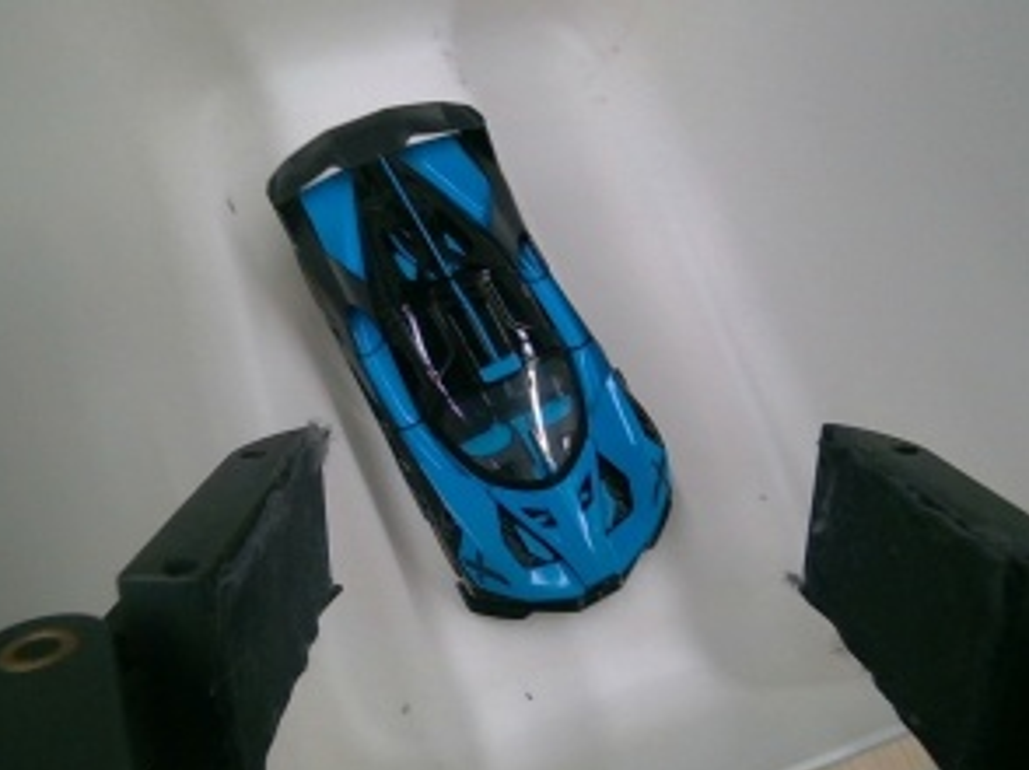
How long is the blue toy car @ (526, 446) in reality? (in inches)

6.0 inches

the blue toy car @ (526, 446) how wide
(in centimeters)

6.2 centimeters

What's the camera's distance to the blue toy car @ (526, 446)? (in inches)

8.0 inches

